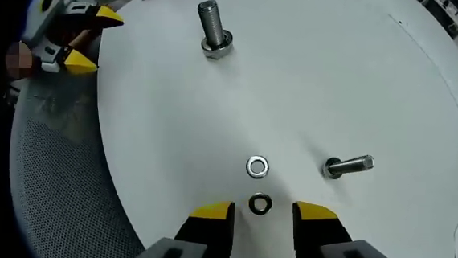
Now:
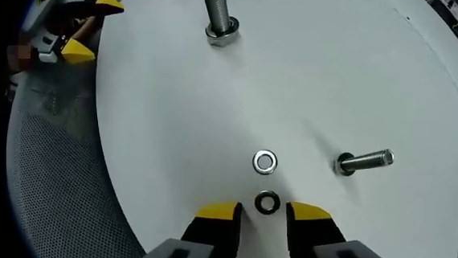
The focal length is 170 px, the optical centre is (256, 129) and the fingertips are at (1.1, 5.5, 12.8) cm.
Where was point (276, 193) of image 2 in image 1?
[268, 195]
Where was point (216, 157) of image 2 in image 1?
[213, 162]
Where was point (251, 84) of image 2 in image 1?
[245, 95]
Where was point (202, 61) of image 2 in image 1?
[198, 72]
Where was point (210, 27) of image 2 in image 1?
[206, 41]
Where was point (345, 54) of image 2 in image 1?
[337, 62]
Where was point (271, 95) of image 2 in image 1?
[264, 104]
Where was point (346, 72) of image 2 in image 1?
[337, 81]
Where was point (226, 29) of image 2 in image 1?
[220, 42]
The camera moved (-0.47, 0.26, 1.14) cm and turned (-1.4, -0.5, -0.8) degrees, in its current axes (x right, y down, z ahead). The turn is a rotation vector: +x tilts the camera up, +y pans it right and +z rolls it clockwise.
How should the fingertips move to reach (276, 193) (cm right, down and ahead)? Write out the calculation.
Match in image 1: (268, 195)
Lens distortion: small
Corrected for the turn = (268, 195) rotated by (1.4, 0.5, 0.8) degrees = (268, 190)
Shift in x = 268 - 276 = -8 px, too small to triangulate
Depth by eye ≈ 12.5 cm
Right of the camera ≈ 1.6 cm
Down from the camera ≈ 5.0 cm
Offset = (right, down, depth) - fingertips = (1.6, 5.0, 12.5) - (1.1, 5.5, 12.8) = (0.5, -0.5, -0.3) cm
Between the fingers? yes
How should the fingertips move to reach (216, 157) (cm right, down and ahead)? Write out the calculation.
Match in image 1: (213, 162)
Lens distortion: small
Corrected for the turn = (213, 162) rotated by (1.4, 0.5, 0.8) degrees = (214, 157)
Shift in x = 214 - 216 = -2 px, too small to triangulate
Depth by eye ≈ 13.4 cm
Right of the camera = (x - centre x) · depth / focal length = (216 - 256) · 13.4 / 170 = -3.2 cm
Down from the camera = (y - centre y) · depth / focal length = (157 - 129) · 13.4 / 170 = 2.2 cm
Offset = (right, down, depth) - fingertips = (-3.2, 2.2, 13.4) - (1.1, 5.5, 12.8) = (-4.3, -3.3, 0.6) cm
Between the fingers? no
